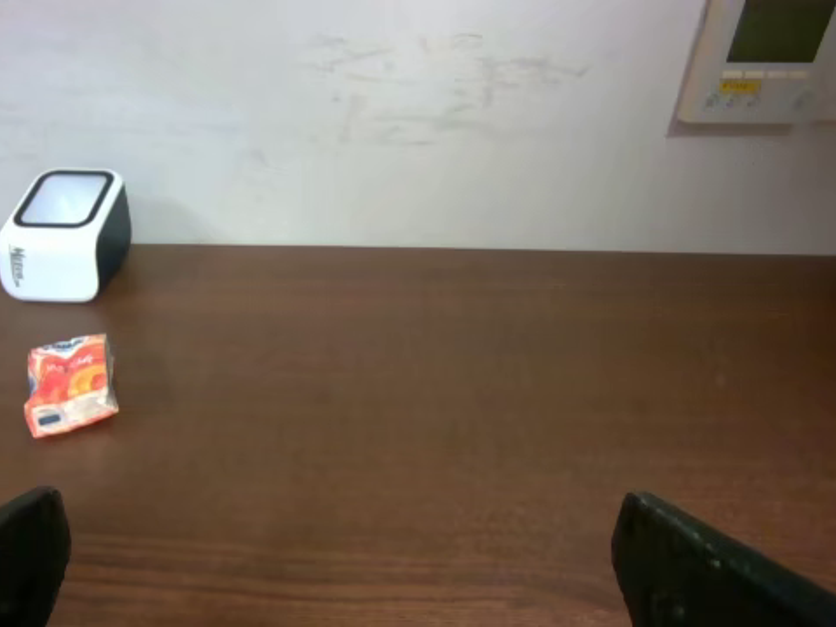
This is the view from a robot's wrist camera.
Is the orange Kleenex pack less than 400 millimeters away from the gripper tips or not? Yes.
